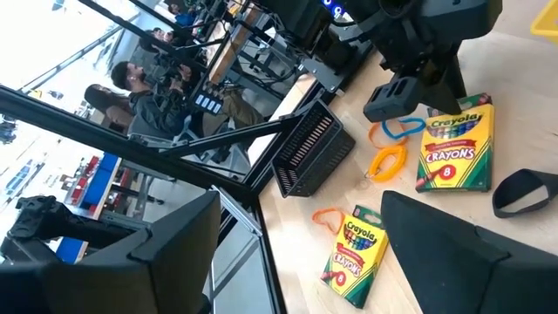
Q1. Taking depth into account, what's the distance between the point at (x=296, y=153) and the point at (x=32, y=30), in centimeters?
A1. About 466.9 centimetres

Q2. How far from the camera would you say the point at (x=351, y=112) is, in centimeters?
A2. About 50.9 centimetres

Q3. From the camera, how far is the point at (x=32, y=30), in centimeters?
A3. About 359.0 centimetres

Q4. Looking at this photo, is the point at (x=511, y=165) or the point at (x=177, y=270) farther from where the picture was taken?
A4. The point at (x=511, y=165)

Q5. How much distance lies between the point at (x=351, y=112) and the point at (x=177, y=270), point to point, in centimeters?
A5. About 47.8 centimetres

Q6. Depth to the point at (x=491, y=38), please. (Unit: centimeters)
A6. About 34.3 centimetres

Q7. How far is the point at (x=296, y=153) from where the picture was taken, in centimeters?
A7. About 56.0 centimetres

